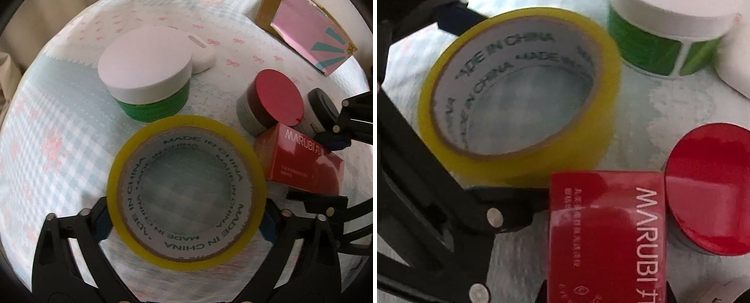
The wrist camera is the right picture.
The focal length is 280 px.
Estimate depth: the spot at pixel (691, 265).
around 4.2 inches
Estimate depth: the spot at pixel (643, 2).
around 4.6 inches
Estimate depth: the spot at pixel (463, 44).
around 5.2 inches
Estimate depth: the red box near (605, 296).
around 3.1 inches
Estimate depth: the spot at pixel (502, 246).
around 4.9 inches
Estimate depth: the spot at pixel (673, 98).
around 5.5 inches
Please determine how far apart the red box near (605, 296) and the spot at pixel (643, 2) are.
around 5.0 inches
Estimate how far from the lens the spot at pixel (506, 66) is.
around 6.3 inches
